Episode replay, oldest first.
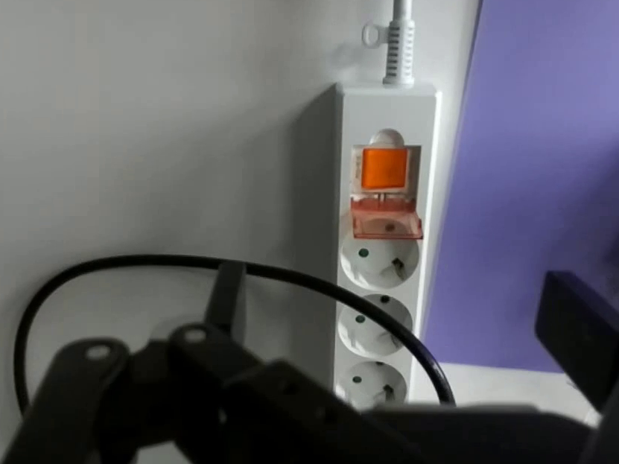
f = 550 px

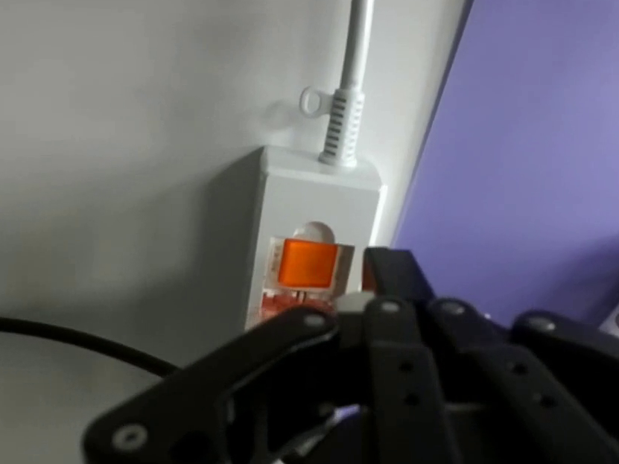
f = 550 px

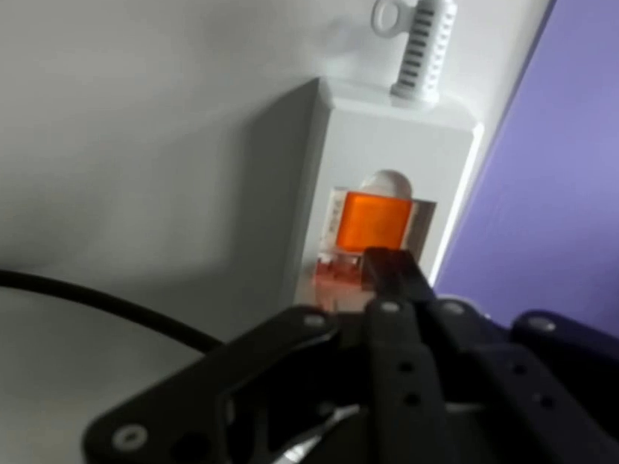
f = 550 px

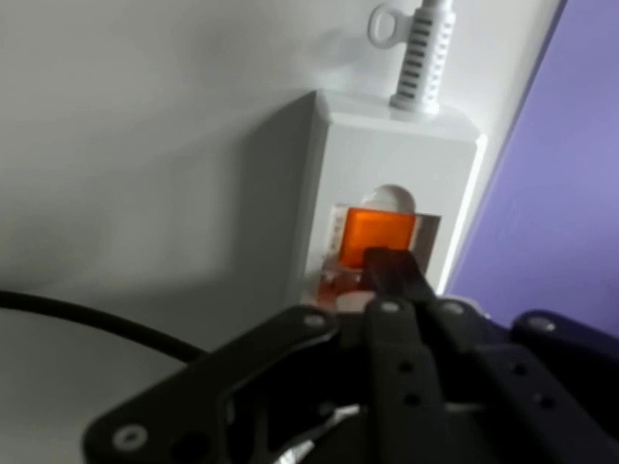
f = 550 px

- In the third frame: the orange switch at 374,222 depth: 0.177 meters
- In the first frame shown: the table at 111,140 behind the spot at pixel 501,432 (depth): 0.214 meters
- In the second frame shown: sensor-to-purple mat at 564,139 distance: 0.240 meters
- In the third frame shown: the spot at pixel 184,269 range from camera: 0.226 meters
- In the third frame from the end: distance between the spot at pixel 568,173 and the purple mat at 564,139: 0.016 meters
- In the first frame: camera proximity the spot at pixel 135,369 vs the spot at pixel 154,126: The spot at pixel 135,369
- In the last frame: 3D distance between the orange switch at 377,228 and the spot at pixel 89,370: 0.148 meters
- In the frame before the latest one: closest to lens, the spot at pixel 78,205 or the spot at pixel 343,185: The spot at pixel 343,185
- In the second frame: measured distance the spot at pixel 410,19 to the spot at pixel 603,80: 0.086 meters
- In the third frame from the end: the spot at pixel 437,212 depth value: 0.251 meters
